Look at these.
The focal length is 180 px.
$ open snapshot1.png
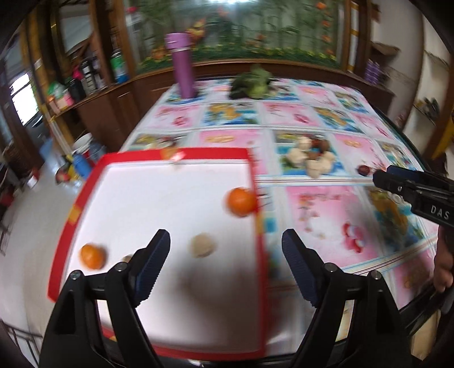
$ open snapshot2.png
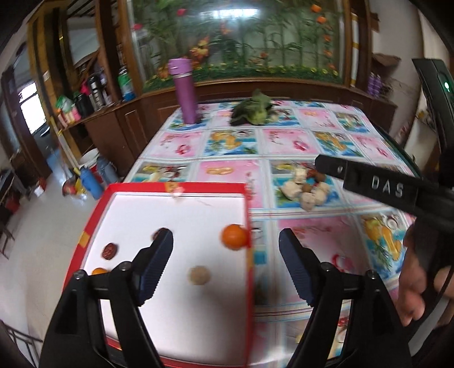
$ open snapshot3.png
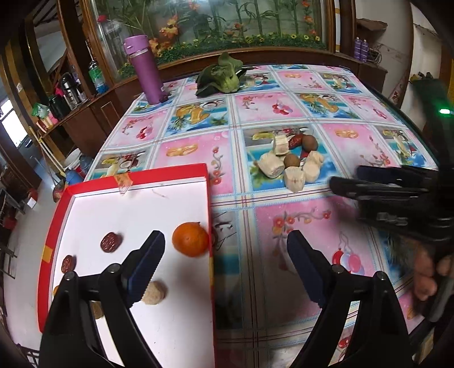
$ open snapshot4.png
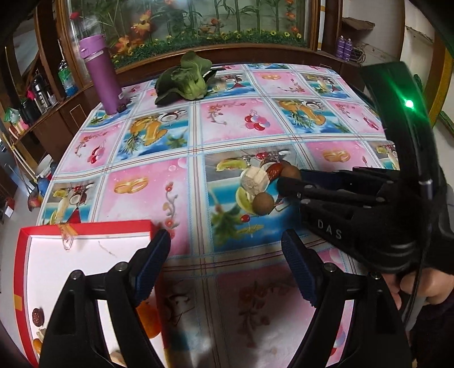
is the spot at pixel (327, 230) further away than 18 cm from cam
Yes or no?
No.
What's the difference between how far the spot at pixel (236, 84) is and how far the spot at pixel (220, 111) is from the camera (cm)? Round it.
8 cm.
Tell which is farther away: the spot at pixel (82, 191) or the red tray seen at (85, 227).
The spot at pixel (82, 191).
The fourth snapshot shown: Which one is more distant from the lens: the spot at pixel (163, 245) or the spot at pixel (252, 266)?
The spot at pixel (252, 266).
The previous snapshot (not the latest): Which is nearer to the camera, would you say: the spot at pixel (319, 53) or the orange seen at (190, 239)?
The orange seen at (190, 239).
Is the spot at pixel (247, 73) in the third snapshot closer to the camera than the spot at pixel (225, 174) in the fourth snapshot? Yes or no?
No.
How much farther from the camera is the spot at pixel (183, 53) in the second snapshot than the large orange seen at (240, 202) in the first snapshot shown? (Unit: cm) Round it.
83 cm.
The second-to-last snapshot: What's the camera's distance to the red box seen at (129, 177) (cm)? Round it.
21 cm.
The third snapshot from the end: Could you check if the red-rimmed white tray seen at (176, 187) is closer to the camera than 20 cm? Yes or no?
No.
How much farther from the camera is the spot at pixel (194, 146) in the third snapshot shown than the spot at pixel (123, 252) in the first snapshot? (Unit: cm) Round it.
10 cm.
